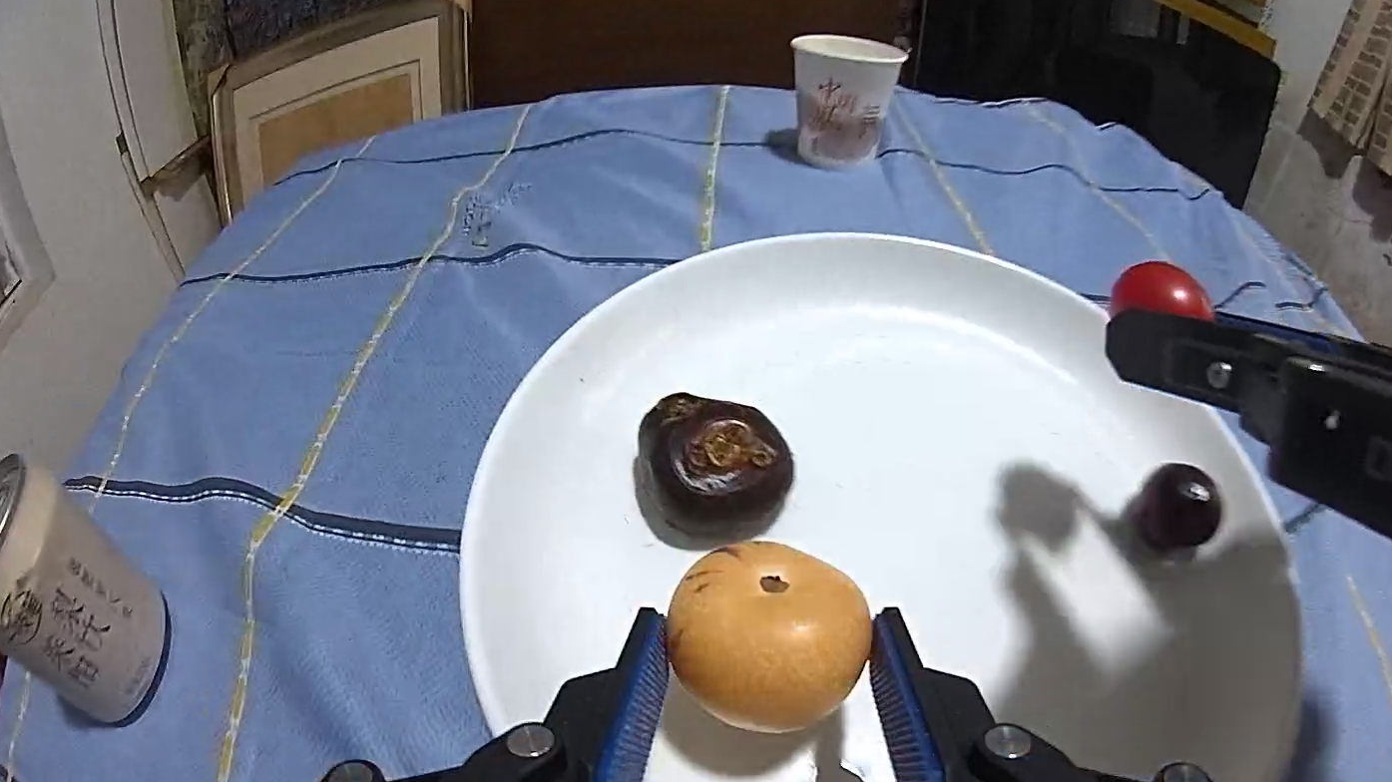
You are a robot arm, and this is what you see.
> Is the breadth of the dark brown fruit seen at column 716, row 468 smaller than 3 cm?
no
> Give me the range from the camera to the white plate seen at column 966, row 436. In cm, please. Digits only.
21.1
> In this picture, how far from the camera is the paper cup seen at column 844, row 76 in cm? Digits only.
30.9
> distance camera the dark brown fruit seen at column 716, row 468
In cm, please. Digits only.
16.6
